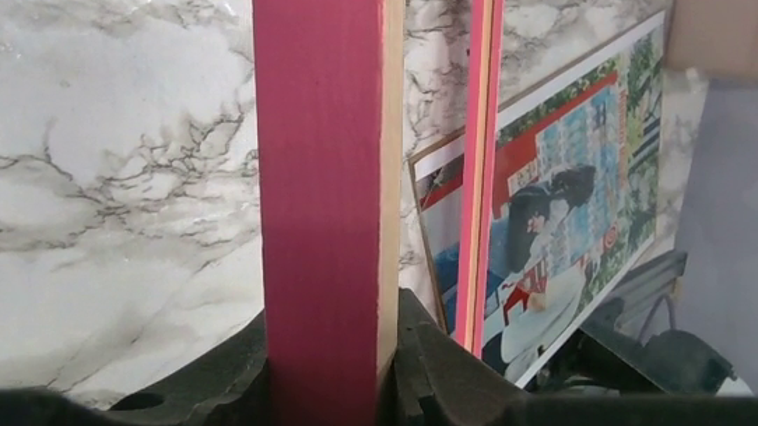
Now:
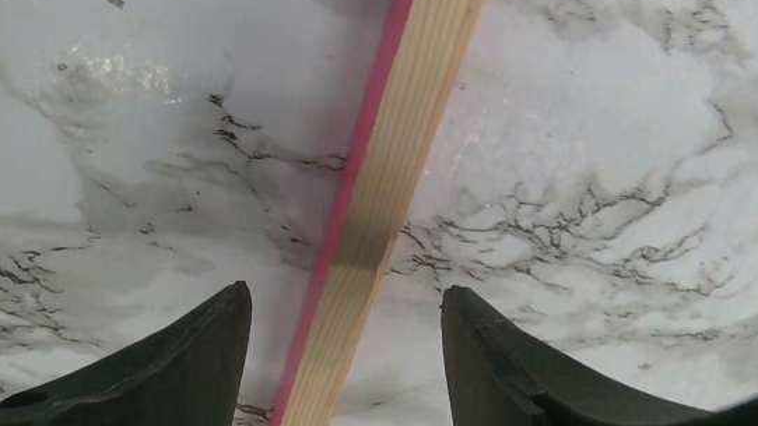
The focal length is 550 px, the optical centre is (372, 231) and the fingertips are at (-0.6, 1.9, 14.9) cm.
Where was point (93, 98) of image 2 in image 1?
out of view
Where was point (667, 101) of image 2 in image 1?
[205, 56]
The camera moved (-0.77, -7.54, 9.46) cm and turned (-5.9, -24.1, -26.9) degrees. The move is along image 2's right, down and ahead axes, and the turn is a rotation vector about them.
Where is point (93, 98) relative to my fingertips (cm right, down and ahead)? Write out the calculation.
Same point in image 1: out of view, so can't triangulate
Depth: about 14.1 cm
Right of the camera: about -7.3 cm
Down from the camera: about -3.5 cm
Offset = (right, down, depth) - fingertips = (-7.3, -3.5, 14.1) - (-0.6, 1.9, 14.9) = (-6.7, -5.4, -0.8) cm
Between the fingers? no
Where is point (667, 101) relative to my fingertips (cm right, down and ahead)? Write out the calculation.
Same point in image 1: (205, 56)
Lens distortion: small
Without the rotation = (205, 56) rotated by (5.9, 24.1, 26.9) degrees = (546, -11)
Parallax in x = 546 - 667 = -121 px
Pixels from centre = 546 - 372 = 174 px
Depth = (focal length * move right - pixels from centre * move ahead) / parallax = (550 * (-0.77) - 174 * 9.46) / (-121) = (-423.5 - 1646.04) / (-121) = -2069.54 / (-121) = 17.1 cm
Right of the camera = (x - centre x) * depth / focal length = (667 - 372) * 17.1 / 550 = 9.2 cm
Down from the camera = (y - centre y) * depth / focal length = (101 - 231) * 17.1 / 550 = -4.0 cm
Offset = (right, down, depth) - fingertips = (9.2, -4.0, 17.1) - (-0.6, 1.9, 14.9) = (9.8, -5.9, 2.2) cm
Between the fingers? no
